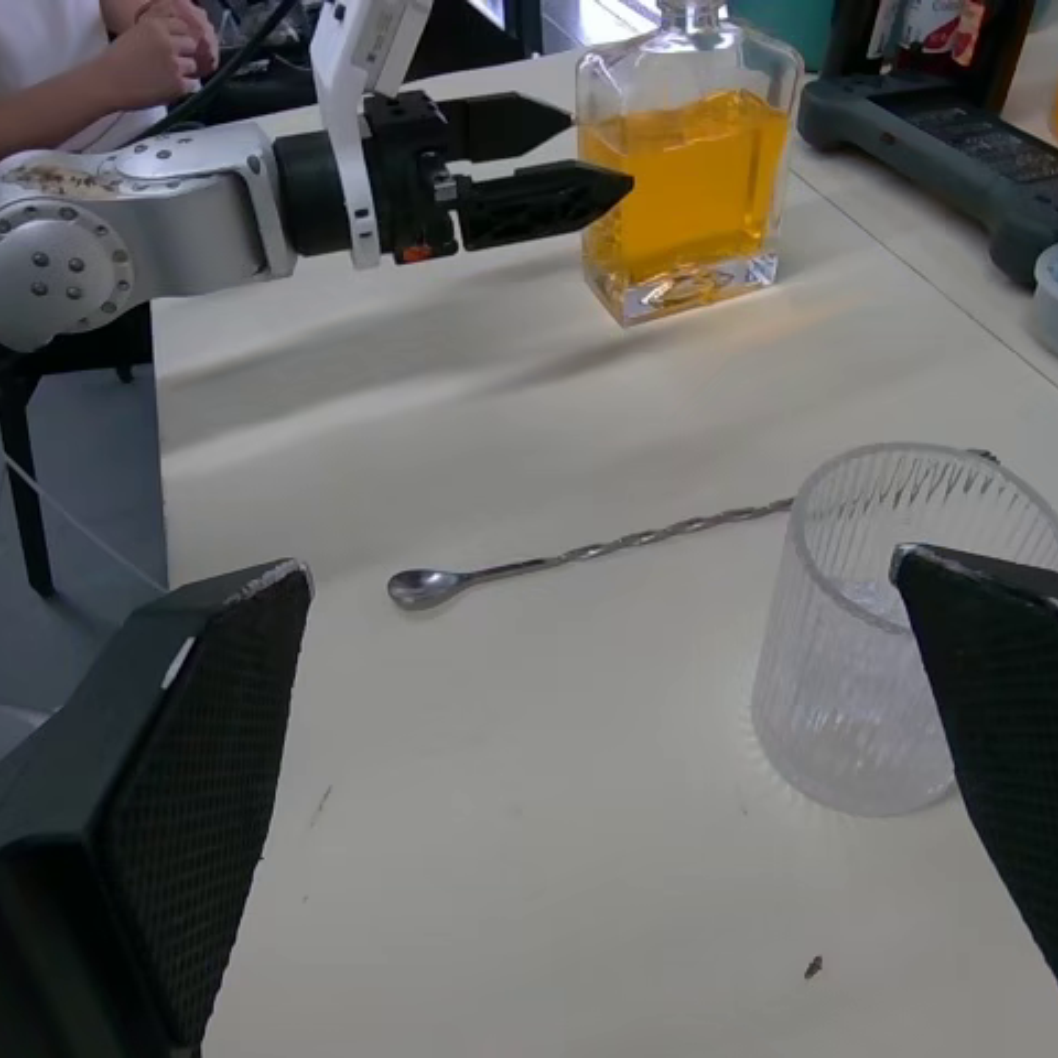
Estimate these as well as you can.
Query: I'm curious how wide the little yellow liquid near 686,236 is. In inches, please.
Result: 3.6 inches
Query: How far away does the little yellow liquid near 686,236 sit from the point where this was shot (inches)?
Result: 16.2 inches
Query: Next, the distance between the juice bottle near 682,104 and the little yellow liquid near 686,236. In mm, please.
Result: 60 millimeters
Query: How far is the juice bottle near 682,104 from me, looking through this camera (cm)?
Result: 37.5 centimeters
